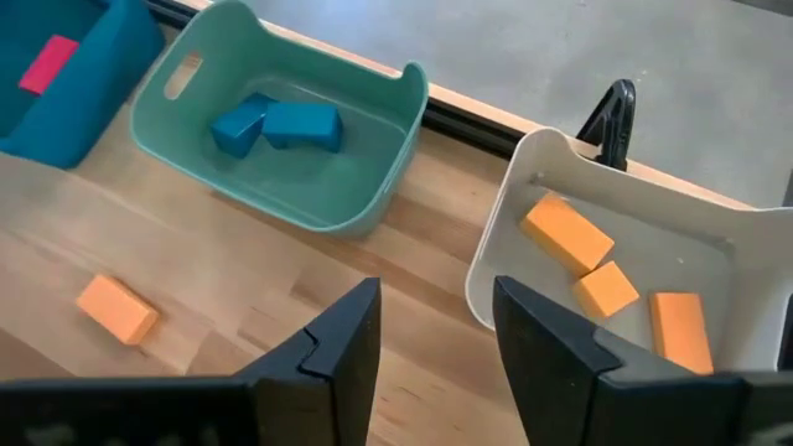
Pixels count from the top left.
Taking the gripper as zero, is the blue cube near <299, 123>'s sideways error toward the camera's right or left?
Left
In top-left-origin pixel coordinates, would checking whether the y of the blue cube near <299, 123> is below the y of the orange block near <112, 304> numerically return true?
Yes
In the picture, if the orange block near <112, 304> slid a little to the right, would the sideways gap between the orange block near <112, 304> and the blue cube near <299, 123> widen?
No
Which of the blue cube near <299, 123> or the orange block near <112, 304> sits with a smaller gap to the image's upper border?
The blue cube
